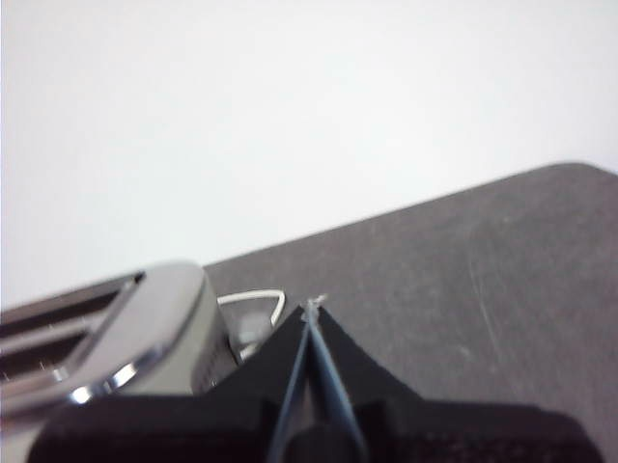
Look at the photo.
Give me the range from the camera to pixel (36,161). Measure in centimeters. No need to be exact.
~76 centimeters
How far is pixel (29,103) from pixel (36,161)? Measure in centimeters. No need to be exact.
~10 centimeters
I'd like to know which is nearer the camera: pixel (288,99) or pixel (549,378).
Pixel (549,378)
Give me the depth of pixel (466,205). Measure in centimeters. No need to be exact.
~73 centimeters
Pick the nearer of pixel (29,103) and pixel (45,251).
Pixel (29,103)
Quick check: how far is pixel (45,251) from pixel (549,378)? Measure in centimeters. No need to be exact.
~85 centimeters
I need the actual distance from pixel (466,205) to pixel (288,99), not the on-screen one. Measure in centimeters. No need to be exact.
~35 centimeters
